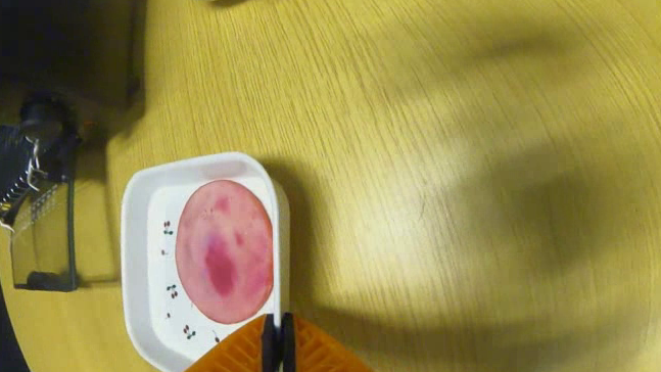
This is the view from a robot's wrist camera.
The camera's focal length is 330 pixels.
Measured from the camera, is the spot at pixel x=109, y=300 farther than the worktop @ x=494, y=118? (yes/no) yes
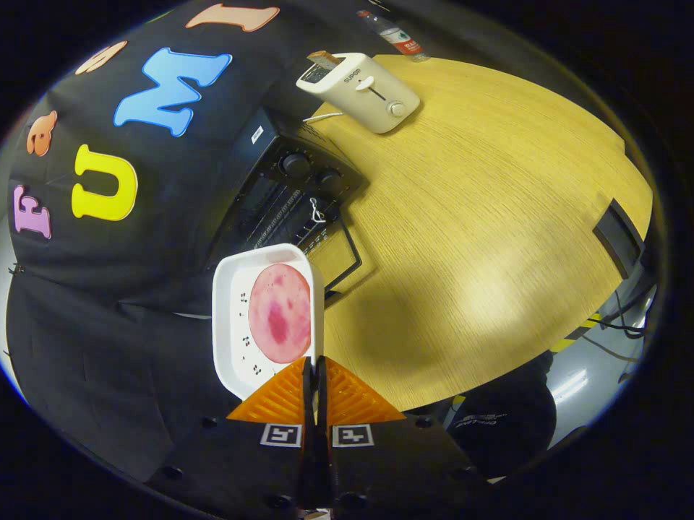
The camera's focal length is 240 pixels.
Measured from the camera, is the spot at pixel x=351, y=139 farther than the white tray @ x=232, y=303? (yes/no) yes
